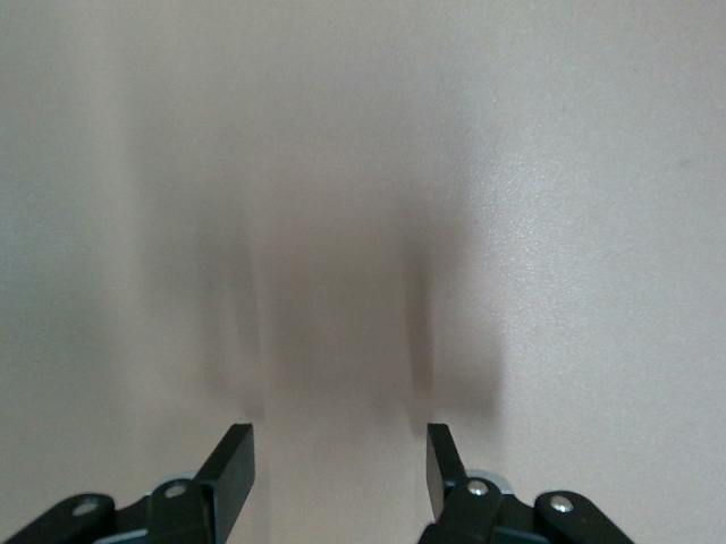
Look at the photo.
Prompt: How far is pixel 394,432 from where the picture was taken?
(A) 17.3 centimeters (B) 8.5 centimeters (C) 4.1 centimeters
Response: A

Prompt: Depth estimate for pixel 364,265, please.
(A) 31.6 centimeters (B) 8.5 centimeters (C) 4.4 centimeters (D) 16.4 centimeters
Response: D

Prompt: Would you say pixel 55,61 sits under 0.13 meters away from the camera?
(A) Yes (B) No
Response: B

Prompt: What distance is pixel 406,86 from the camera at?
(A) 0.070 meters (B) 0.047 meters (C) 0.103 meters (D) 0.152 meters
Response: D

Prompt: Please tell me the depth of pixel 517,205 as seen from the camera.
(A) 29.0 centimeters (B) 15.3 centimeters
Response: B

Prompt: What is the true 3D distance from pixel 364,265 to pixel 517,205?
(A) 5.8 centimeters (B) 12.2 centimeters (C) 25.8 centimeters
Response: A

